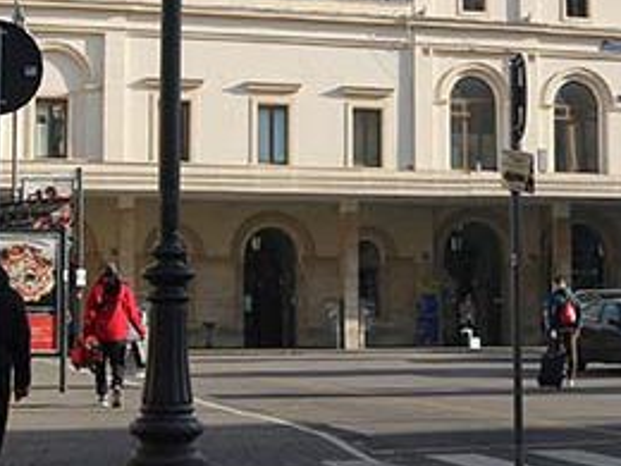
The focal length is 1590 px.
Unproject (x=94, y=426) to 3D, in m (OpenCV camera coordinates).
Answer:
(-2.26, 2.03, 17.23)

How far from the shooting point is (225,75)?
48.8 metres

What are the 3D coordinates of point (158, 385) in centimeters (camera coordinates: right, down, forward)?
(-100, 102, 1085)

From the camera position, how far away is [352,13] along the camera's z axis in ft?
162

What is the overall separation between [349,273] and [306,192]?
3227 millimetres

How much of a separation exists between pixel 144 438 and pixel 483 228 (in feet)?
132

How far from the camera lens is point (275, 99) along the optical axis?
49246mm

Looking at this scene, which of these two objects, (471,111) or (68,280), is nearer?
(68,280)

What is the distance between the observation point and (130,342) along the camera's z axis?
22.1 meters

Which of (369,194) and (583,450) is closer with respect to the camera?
(583,450)

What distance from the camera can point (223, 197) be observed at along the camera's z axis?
46221 mm

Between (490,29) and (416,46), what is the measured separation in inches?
99.7

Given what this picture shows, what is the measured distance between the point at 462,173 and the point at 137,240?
9.86 m

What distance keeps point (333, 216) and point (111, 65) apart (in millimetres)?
7979

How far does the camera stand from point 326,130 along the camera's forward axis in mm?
49454

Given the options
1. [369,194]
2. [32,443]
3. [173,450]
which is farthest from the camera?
[369,194]

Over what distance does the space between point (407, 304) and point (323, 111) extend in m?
6.54

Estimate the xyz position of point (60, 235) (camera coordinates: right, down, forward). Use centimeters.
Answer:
(-400, 3, 2632)

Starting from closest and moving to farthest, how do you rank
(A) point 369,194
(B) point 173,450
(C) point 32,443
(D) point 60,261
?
(B) point 173,450 < (C) point 32,443 < (D) point 60,261 < (A) point 369,194

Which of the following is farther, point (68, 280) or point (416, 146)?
point (416, 146)

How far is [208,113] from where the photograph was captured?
48514 millimetres

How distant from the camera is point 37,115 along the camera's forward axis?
4785 centimetres

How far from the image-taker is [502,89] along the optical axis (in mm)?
50491
